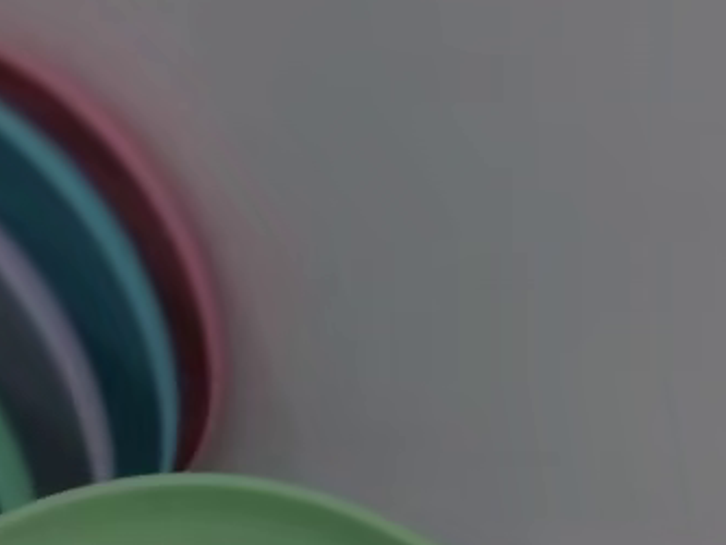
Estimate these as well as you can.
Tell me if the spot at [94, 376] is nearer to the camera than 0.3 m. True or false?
false
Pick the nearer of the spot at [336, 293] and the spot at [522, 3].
the spot at [522, 3]
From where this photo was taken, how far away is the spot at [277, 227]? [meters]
~0.438 m
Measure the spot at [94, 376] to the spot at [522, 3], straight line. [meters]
~0.170 m
